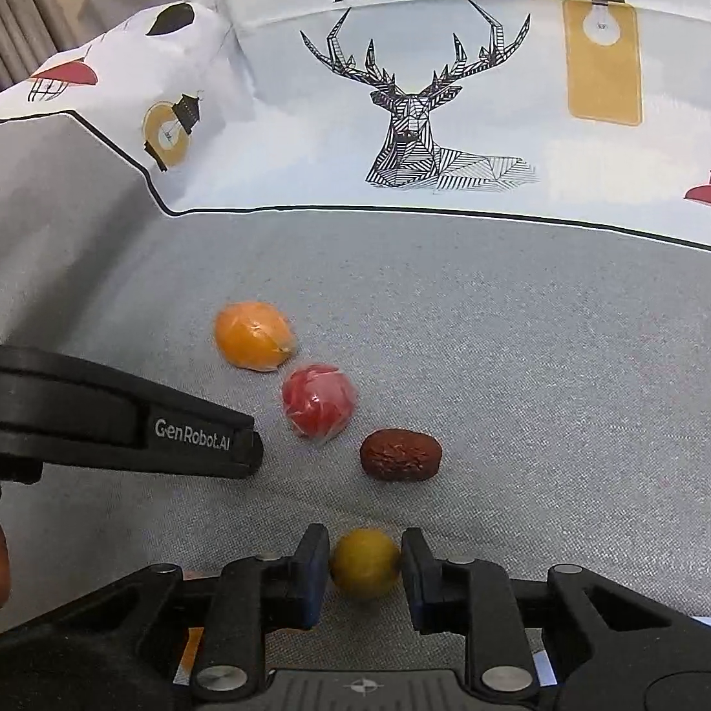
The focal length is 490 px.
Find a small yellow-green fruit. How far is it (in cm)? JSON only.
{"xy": [364, 563], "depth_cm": 13.7}
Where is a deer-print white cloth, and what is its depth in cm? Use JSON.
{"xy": [434, 108], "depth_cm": 32.4}
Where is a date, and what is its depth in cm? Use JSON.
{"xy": [401, 454], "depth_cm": 18.9}
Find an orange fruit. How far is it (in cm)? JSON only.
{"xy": [254, 336], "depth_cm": 22.8}
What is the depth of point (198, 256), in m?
0.314
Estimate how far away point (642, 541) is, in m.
0.160
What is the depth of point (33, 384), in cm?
7.1
